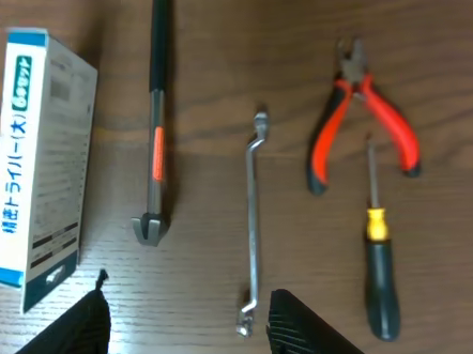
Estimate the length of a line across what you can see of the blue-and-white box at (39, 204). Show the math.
Real span ≈ 14.6 cm
Endpoints: (31, 307), (53, 38)
Apparent span = √((53 − 31)² + (307 − 38)²) = 270 px
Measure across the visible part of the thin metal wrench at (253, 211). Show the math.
Real span ≈ 16.8 cm
Endpoints: (246, 337), (259, 108)
Apparent span = √((259 − 246)² + (337 − 108)²) = 229 px
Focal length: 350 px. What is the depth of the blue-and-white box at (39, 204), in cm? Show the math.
Depth = focal length × real span ÷ apparent span = 350 × 14.6 ÷ 270 = 18.9 cm
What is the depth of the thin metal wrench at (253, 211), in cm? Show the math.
Depth = focal length × real span ÷ apparent span = 350 × 16.8 ÷ 229 = 25.7 cm
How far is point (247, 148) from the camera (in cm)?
25.3
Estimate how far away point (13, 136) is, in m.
0.176
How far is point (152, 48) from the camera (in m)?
0.232
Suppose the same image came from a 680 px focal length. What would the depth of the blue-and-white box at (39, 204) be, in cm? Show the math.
Depth = focal length × real span ÷ apparent span = 680 × 14.6 ÷ 270 = 36.8 cm
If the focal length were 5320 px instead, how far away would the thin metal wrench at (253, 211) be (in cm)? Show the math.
Depth = focal length × real span ÷ apparent span = 5320 × 16.8 ÷ 229 = 390.3 cm
